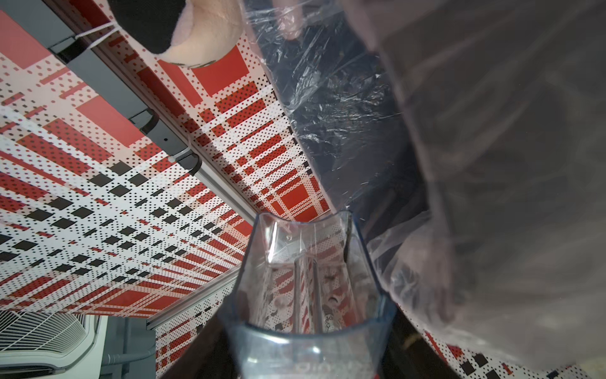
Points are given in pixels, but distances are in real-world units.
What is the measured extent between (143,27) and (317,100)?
0.164 meters

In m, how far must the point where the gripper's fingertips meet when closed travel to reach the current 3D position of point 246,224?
0.519

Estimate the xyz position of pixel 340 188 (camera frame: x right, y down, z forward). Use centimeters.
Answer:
(4.0, 0.2, 23.8)

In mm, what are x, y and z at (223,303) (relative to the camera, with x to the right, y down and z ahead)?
(-29, 39, 74)

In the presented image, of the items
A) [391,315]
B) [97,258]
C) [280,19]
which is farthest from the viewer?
[97,258]

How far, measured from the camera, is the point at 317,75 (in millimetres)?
220

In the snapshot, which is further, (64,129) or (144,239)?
(144,239)

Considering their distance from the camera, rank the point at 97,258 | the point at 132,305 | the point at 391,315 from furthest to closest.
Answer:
the point at 132,305 > the point at 97,258 > the point at 391,315

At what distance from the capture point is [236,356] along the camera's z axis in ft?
0.222

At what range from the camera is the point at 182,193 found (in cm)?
42.3

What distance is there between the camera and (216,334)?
7.0 centimetres

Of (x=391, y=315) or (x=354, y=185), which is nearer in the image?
(x=391, y=315)

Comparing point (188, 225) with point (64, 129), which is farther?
point (188, 225)

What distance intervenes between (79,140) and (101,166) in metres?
0.045

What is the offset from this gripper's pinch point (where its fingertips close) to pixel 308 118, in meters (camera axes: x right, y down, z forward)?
(0.004, -0.123, 0.148)

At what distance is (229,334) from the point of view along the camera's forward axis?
67 millimetres

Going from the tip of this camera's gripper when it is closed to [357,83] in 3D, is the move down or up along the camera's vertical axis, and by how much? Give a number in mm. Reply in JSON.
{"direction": "up", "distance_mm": 153}

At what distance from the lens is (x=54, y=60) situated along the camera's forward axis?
0.767 ft

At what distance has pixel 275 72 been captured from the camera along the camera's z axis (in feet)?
0.679

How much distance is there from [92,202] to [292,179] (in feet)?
1.254

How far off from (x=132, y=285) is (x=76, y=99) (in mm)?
484

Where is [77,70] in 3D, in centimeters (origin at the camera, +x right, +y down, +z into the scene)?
(-23.3, -11.0, 21.7)

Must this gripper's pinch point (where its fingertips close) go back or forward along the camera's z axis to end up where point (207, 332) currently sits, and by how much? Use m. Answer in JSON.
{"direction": "back", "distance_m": 0.025}

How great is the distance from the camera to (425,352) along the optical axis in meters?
0.061

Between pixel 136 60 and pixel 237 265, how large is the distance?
610 mm

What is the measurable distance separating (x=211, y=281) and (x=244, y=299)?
2.492 feet

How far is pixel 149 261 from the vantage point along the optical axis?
1.701 feet
